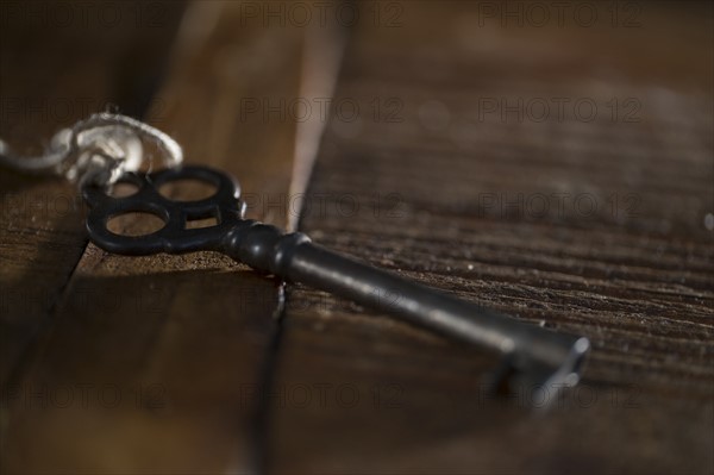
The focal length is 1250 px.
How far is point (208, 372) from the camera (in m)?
0.15
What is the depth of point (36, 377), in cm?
14.6
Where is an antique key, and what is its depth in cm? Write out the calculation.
Pixel: (325, 270)
Opposite edges: (86, 185), (578, 363)
Span in pixels = sqrt((578 - 86)^2 + (363 - 185)^2) = 523 px
Actual span ≈ 6.7 cm
Distance from the camera = focal length * actual span / span in pixels = 1250 * 6.7 / 523 = 16.0 cm
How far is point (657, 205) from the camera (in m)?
0.20
